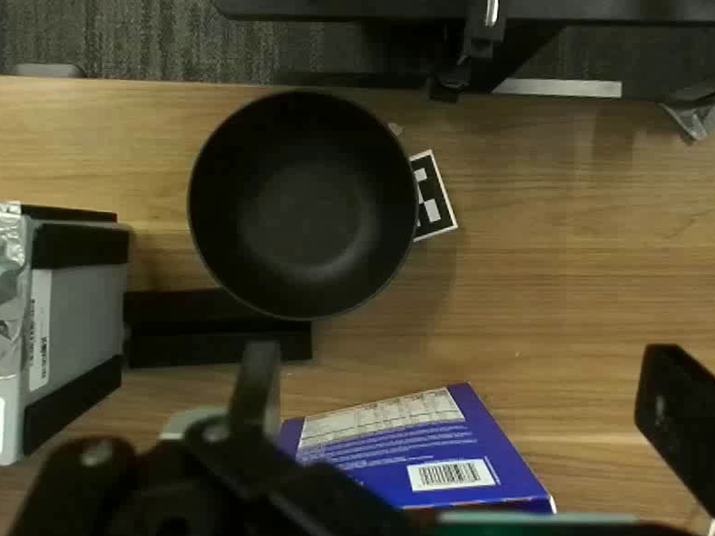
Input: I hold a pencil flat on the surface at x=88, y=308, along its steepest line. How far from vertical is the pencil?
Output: 1 degree
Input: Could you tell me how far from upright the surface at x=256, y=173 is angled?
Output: 57 degrees
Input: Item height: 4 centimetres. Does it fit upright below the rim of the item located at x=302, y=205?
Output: Yep
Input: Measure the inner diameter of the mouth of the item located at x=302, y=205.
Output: 16 centimetres
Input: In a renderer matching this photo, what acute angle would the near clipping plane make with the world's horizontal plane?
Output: 3 degrees
